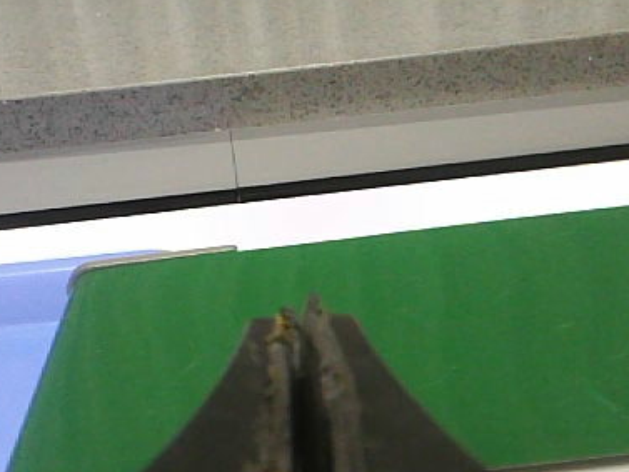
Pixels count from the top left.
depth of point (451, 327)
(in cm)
Approximately 32.1 cm.
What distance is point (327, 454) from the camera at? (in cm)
Depth: 9.0 cm.
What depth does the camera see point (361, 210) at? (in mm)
552 mm or so.
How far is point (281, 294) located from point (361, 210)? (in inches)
It comes to 8.2 in.
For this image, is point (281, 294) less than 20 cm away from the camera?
no
